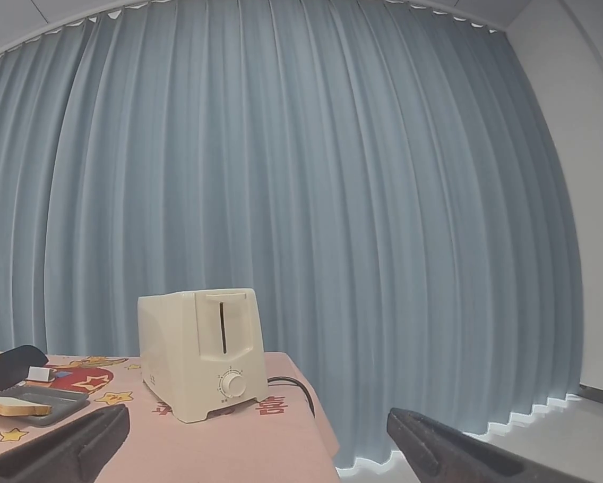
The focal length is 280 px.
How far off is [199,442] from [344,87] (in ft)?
5.259

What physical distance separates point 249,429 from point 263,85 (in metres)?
1.493

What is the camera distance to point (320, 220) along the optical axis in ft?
4.120

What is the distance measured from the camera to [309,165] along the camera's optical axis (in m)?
1.292

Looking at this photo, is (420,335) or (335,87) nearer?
(420,335)

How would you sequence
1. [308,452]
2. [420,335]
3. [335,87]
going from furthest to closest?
[335,87]
[420,335]
[308,452]

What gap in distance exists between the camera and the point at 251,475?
18.2 centimetres

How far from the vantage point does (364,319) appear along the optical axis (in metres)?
1.230

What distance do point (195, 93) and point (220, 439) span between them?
1540mm

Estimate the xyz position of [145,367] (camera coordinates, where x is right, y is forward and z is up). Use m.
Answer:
(-0.264, 0.390, -0.213)

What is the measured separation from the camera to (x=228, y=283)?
1158 millimetres

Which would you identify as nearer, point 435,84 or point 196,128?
point 196,128

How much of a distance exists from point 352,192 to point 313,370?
0.836 metres

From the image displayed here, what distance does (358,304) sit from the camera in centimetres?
123.5

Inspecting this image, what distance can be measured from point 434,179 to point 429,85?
0.616 metres

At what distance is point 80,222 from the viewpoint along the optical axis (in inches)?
42.38

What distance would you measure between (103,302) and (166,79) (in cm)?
119.0

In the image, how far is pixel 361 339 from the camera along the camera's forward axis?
3.988 ft

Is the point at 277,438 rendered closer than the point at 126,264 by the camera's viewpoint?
Yes

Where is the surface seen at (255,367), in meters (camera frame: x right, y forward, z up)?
(-0.060, 0.340, -0.169)

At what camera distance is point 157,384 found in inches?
12.90

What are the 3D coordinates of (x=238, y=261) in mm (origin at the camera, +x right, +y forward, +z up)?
(-272, 1163, -85)

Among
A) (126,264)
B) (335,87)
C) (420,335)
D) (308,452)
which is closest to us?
(308,452)
